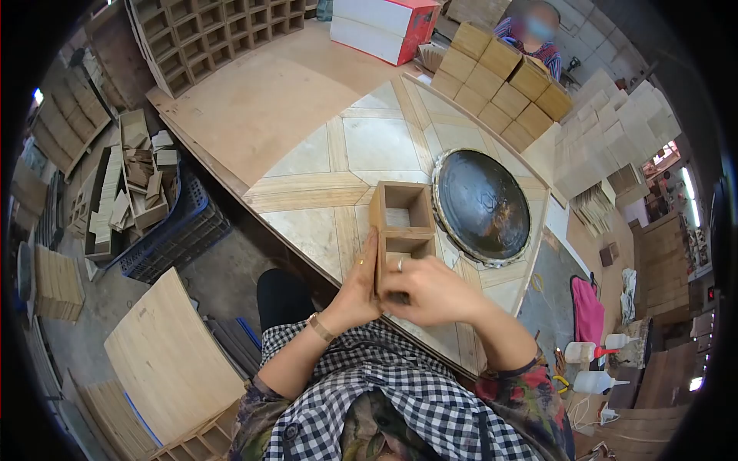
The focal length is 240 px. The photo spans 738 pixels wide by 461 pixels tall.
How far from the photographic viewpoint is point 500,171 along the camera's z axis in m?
0.55

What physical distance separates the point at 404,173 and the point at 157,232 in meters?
0.92

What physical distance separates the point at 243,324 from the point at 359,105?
1.00 meters

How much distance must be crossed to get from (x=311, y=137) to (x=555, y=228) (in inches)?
28.87

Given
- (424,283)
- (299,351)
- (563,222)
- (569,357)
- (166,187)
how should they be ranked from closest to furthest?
(424,283) < (299,351) < (569,357) < (563,222) < (166,187)

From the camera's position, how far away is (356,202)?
0.45 m

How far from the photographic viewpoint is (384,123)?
531 mm

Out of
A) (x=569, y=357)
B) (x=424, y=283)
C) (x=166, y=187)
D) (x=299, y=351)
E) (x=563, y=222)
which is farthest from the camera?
(x=166, y=187)

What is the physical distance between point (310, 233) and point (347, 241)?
0.07m

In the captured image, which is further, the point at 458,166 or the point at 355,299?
the point at 458,166

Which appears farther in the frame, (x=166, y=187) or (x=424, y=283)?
(x=166, y=187)

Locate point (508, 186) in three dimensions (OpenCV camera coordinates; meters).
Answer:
(0.368, -0.130, 0.535)

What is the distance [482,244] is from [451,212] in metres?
0.10

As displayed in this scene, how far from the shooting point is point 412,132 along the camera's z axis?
0.54 m

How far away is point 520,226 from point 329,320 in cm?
49.1

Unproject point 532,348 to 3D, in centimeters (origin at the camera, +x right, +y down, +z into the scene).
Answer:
(23.1, 16.0, 24.7)

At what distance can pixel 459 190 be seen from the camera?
1.615 feet

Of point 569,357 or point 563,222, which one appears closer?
point 569,357

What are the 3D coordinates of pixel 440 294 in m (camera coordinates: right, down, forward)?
(0.075, 0.061, 0.235)

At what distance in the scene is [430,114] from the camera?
1.889ft

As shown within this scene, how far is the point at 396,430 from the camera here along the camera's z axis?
0.17 m

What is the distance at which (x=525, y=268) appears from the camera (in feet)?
1.59

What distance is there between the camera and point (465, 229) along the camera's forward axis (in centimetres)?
46.7
